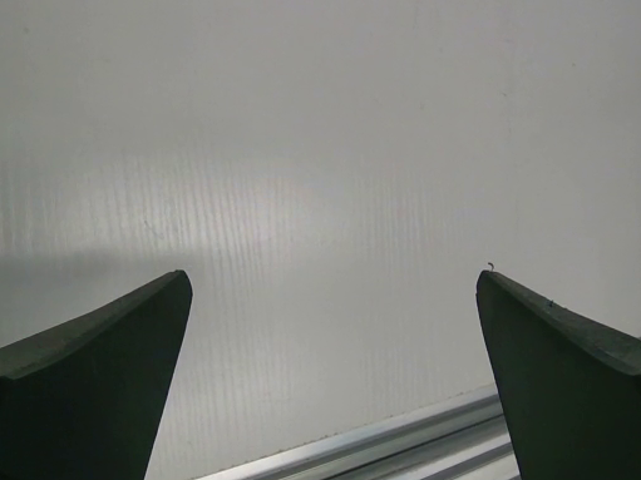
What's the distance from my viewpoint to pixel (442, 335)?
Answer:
I'd say 347 millimeters.
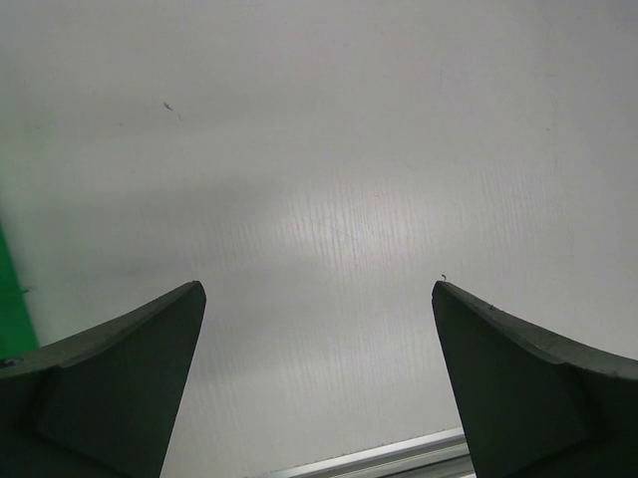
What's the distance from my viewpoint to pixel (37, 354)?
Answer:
I'd say 81 millimeters.
